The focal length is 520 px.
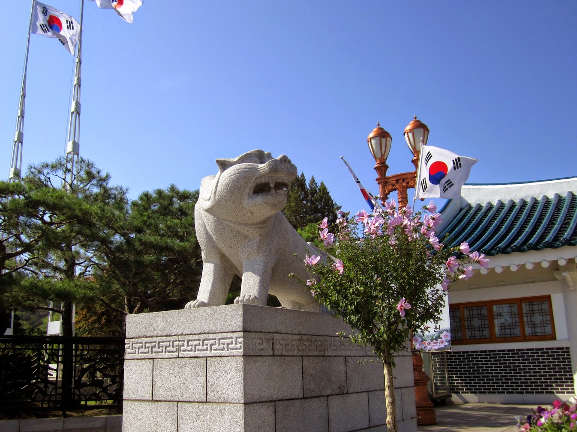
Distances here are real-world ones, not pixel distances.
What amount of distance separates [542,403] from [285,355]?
26.3 ft

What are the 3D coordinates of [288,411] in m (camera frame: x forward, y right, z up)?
(3.60, 0.00, -1.38)

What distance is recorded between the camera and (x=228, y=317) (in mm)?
3441

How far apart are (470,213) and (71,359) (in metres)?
9.06

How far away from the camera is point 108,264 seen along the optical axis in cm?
769

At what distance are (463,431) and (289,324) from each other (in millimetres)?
4366

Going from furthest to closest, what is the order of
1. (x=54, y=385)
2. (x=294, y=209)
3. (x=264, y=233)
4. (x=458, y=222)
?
(x=294, y=209) → (x=458, y=222) → (x=54, y=385) → (x=264, y=233)

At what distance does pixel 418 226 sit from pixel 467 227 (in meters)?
8.34

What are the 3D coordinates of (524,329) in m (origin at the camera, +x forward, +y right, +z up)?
(10.15, 4.56, -2.20)

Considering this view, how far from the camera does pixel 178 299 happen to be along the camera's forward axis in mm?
9291

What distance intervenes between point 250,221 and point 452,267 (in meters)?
1.53

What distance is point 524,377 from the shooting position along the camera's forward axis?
998 centimetres

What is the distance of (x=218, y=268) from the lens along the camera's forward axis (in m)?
4.17

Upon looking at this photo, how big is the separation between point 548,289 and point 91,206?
8.35m

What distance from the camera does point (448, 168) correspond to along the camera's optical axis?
30.7 feet

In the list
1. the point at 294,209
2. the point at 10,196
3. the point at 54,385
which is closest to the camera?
the point at 10,196

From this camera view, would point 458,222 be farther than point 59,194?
Yes

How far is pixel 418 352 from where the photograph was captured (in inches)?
330

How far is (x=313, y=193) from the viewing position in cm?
3078

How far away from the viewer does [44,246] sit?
256 inches

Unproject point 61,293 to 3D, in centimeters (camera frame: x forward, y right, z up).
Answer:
(619, -279, -95)

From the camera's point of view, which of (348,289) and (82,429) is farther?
(82,429)

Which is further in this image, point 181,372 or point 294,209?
point 294,209
